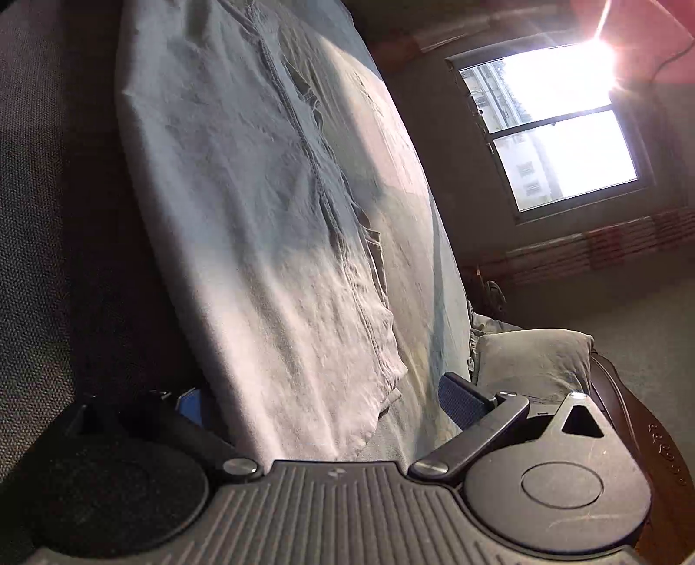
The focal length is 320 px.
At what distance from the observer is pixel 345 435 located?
0.750 ft

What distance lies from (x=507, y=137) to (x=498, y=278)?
1119 millimetres

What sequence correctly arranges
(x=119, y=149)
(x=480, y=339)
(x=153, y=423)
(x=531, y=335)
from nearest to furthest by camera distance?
(x=153, y=423), (x=119, y=149), (x=531, y=335), (x=480, y=339)

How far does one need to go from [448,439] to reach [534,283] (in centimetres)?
202.9

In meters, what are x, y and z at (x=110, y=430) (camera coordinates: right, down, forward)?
(-0.057, 0.033, 0.062)

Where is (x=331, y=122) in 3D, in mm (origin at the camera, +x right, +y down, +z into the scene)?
(-7, -236, 387)

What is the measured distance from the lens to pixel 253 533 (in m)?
0.04

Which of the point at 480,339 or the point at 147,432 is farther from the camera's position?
the point at 480,339

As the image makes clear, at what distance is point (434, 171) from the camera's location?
2172 mm

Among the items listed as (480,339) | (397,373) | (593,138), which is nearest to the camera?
(397,373)

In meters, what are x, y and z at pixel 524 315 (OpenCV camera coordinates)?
(1.390, 0.124, 2.105)

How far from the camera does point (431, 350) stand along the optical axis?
1.656 ft

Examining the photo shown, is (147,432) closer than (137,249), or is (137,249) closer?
(147,432)

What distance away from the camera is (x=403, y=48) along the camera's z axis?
1.83 meters

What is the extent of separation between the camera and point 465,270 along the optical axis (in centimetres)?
216.0

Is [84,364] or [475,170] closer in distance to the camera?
[84,364]

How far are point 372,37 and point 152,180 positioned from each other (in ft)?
8.80

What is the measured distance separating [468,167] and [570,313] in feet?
4.21

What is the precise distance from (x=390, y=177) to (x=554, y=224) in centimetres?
206.2

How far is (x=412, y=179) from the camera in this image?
85.7 cm

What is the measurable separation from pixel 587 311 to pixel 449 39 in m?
2.23

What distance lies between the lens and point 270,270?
8.13 inches

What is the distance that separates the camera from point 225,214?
0.589 feet
